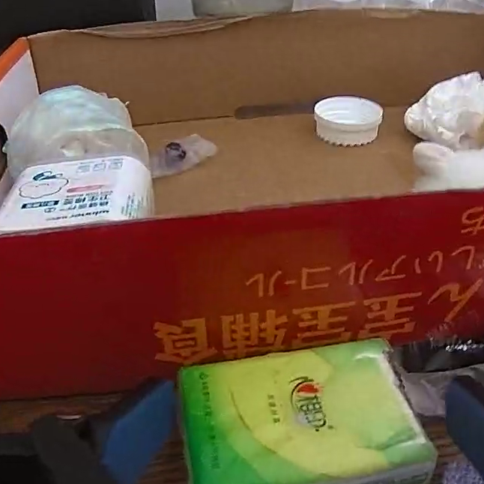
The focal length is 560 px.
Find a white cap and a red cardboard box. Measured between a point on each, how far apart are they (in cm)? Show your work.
White cap: at (349, 119), depth ≈ 32.1 cm
Red cardboard box: at (282, 270), depth ≈ 15.8 cm
Offset in the image plane ≈ 8.7 cm
Depth offset = 32.1 - 15.8 = 16.3 cm
Total distance = √(offset in the image plane² + depth offset²) = √(8.7² + 16.3²) = 18.5 cm
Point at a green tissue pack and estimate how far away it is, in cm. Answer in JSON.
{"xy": [305, 442], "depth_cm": 14.4}
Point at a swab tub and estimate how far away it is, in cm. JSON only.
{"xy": [73, 194], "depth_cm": 19.7}
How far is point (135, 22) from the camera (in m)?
0.312
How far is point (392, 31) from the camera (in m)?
0.349
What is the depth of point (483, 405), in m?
0.111
